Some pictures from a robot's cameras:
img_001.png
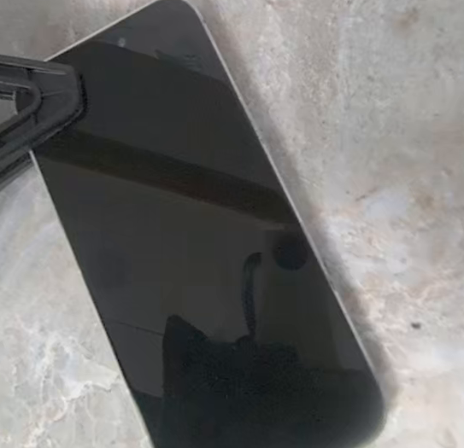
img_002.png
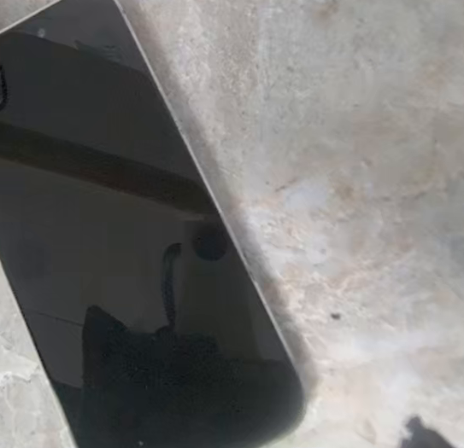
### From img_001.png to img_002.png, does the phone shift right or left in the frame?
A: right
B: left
B: left

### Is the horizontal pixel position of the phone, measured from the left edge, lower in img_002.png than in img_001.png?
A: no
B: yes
B: yes

